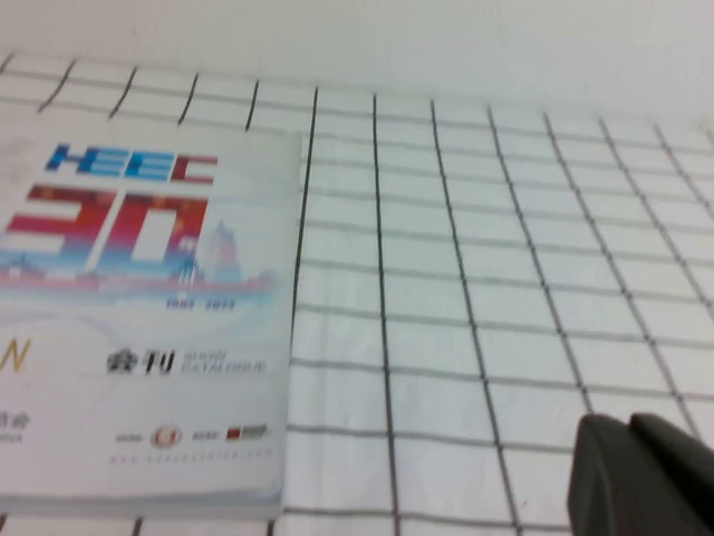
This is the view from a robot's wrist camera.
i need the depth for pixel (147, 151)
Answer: It's 43.3 cm away.
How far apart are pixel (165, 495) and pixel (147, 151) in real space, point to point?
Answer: Close to 25.2 cm.
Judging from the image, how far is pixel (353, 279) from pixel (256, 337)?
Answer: Just about 7.7 cm.
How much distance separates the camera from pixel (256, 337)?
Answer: That's 31.7 cm.
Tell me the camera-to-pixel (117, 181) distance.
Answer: I'd estimate 40.1 cm.
